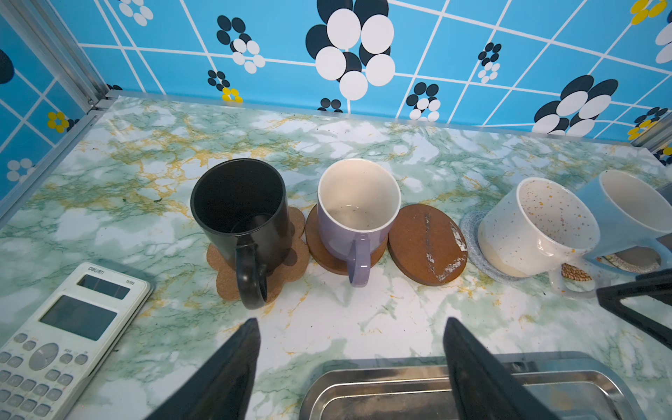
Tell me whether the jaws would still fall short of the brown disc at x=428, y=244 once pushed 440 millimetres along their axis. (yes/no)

No.

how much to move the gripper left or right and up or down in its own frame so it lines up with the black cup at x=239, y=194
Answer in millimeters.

Left: 120 millimetres; down: 28 millimetres.

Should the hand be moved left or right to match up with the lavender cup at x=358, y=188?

Right.

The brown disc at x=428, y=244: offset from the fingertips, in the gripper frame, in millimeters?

Right: 107 millimetres; down: 110 millimetres; forward: 193 millimetres.

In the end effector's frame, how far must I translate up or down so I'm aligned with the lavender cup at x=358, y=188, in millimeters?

Down: 37 millimetres.

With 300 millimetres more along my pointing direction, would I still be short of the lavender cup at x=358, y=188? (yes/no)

No.

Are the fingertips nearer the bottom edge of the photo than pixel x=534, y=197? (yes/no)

Yes.

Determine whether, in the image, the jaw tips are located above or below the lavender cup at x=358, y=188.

Below.

